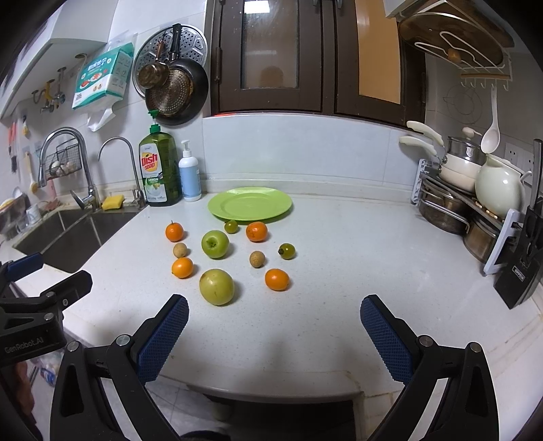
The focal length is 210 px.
Is point 266,256 more in the foreground than point 321,346?
A. No
B. Yes
A

Is the yellow-green apple at 216,287 more in the foreground than the plate at 249,204?
A. No
B. Yes
B

Is point 218,354 more in the foreground than the kumquat at 277,279?
A. Yes
B. No
A

Is point 377,381 more in the foreground than point 134,91?
A. No
B. Yes
B

Let me know the depth of point 298,250.
A. 394 mm
B. 197 mm
A

